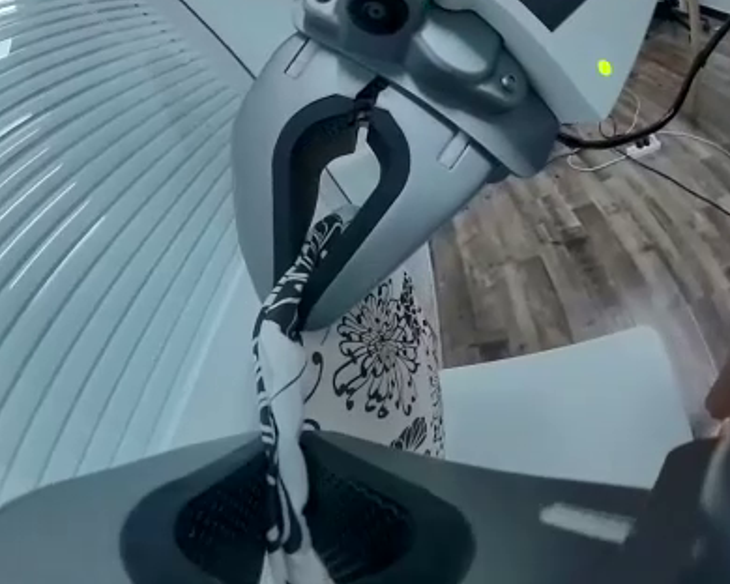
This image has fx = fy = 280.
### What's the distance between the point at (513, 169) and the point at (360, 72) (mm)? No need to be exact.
Around 65 millimeters.

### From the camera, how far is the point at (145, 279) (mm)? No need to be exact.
Around 195 millimeters.

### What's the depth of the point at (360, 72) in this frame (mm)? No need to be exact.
Around 91 millimeters.

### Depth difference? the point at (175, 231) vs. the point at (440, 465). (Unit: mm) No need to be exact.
Around 156 millimeters.

